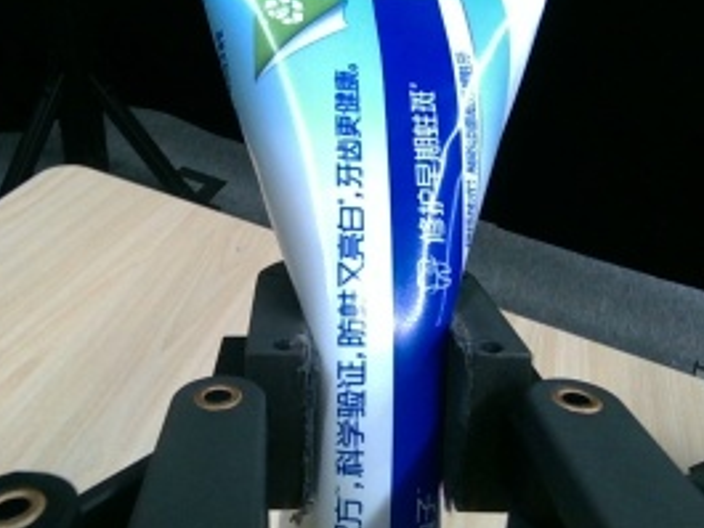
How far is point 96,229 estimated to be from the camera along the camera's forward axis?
1.264 feet

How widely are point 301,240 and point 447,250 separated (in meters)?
0.02

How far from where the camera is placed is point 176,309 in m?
0.34

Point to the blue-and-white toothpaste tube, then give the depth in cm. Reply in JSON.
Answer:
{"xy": [373, 216], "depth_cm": 8.1}

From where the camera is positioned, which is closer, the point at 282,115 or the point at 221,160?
the point at 282,115

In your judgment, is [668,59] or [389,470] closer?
[389,470]

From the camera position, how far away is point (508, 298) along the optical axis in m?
1.43

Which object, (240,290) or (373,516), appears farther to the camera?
(240,290)

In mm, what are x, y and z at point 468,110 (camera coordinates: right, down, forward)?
(17, -22, 85)

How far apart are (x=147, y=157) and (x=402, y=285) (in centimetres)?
142.0

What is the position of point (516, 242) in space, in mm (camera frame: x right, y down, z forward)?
(444, -58, 1603)

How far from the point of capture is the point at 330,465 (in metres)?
0.08

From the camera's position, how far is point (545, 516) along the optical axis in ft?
0.23

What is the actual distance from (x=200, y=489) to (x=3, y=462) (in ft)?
0.84

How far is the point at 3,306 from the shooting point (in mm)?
321

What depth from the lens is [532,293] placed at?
1.46 metres

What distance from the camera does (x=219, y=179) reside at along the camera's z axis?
5.184ft

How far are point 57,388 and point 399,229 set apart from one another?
0.883ft
